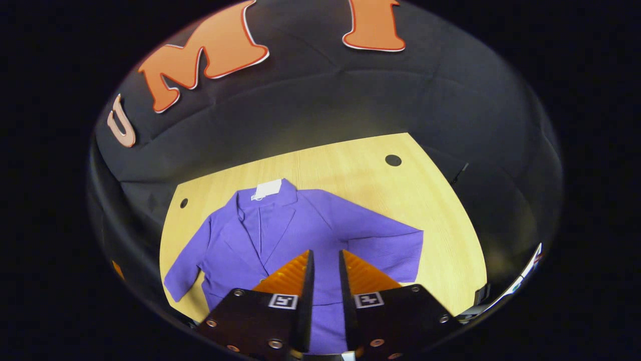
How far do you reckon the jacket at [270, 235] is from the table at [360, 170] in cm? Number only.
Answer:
33.8
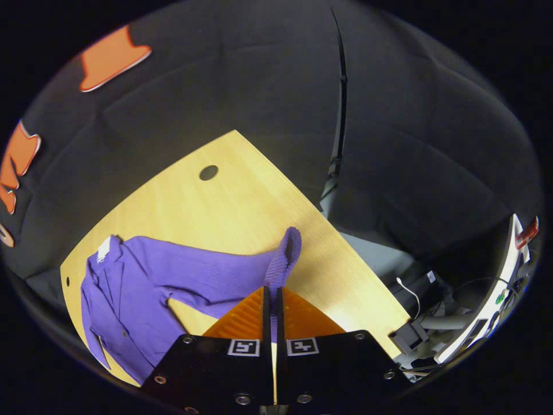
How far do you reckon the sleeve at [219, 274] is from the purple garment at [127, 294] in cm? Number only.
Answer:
26.8
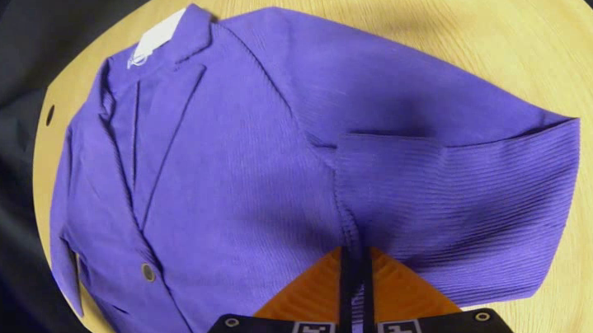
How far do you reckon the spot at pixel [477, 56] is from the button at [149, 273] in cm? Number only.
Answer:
36.7
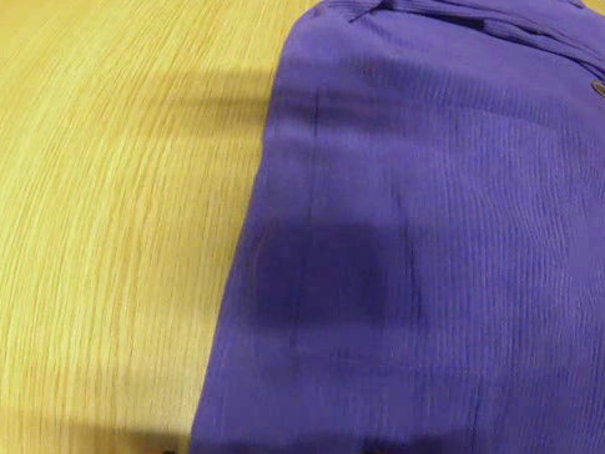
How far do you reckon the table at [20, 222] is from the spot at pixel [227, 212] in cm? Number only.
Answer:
12.3
